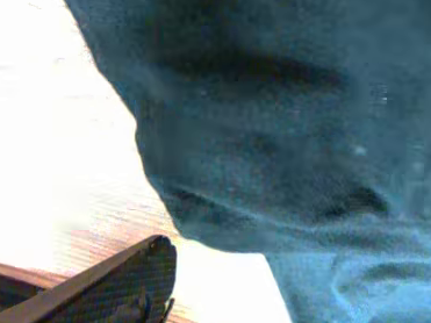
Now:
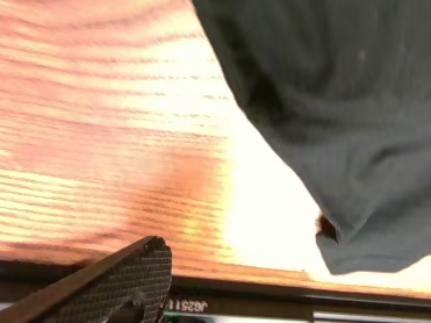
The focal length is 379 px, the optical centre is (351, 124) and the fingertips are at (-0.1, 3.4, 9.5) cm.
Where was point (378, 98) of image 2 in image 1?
[379, 208]
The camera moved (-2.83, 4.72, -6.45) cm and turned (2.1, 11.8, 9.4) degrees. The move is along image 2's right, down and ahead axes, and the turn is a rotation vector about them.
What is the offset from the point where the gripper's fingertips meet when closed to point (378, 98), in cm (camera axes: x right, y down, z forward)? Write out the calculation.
Same point in image 1: (379, 208)
Lens distortion: small
Without the rotation = (379, 208) rotated by (-2.1, -11.8, -9.4) degrees = (316, 224)
Disparity in y = 224 - 98 = 126 px
Pixels from centre = 224 - 124 = 100 px
Depth = (focal length * move down - pixels from centre * move ahead) / disparity = (379 * 4.72 - 100 * (-6.45)) / 126 = (1788.88 - (-645)) / 126 = 2433.88 / 126 = 19.3 cm
Right of the camera = (x - centre x) * depth / focal length = (378 - 351) * 19.3 / 379 = 1.4 cm
Down from the camera = (y - centre y) * depth / focal length = (98 - 124) * 19.3 / 379 = -1.3 cm
Offset = (right, down, depth) - fingertips = (1.4, -1.3, 19.3) - (-0.1, 3.4, 9.5) = (1.5, -4.7, 9.8) cm
Between the fingers? no
